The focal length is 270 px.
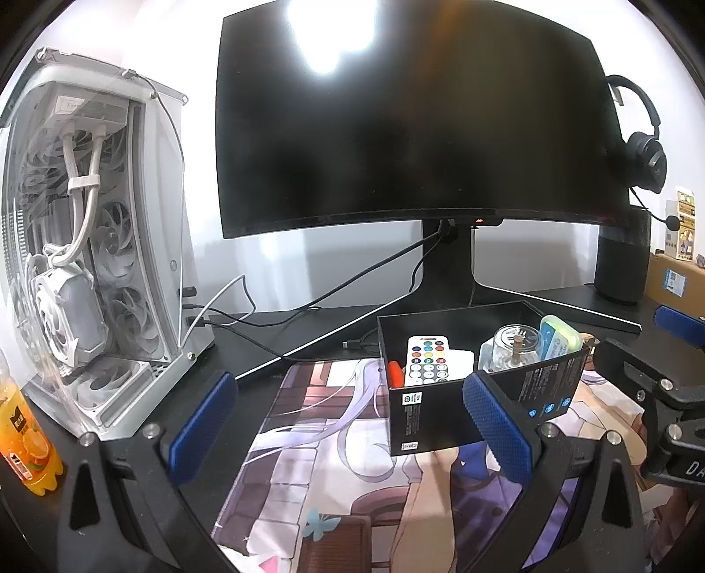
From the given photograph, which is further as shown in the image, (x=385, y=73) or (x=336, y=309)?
(x=336, y=309)

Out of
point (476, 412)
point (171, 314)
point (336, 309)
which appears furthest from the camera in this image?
point (336, 309)

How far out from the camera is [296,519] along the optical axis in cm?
13.3

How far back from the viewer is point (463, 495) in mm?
136

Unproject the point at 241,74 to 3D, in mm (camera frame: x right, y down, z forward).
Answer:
(-135, -273, 235)

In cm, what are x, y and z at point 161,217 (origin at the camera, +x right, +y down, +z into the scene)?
(-24.4, -9.7, 27.8)

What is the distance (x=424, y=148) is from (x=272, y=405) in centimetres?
31.8

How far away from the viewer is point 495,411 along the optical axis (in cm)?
7.8

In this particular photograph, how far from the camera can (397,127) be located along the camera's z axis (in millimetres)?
251

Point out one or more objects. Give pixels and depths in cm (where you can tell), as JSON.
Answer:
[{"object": "white PC case", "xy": [88, 264]}, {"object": "black box", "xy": [422, 418], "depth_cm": 16.9}, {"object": "printed desk mat", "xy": [334, 475], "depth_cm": 17.1}]

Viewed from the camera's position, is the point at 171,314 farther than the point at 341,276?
No

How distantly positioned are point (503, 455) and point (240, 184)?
0.332 m

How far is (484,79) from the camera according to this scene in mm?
218

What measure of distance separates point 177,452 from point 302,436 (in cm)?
18.0

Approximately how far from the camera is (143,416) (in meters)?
0.212

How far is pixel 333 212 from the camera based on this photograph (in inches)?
11.23

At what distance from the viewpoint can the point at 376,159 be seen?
0.264 meters

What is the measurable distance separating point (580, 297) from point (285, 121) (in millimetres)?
598
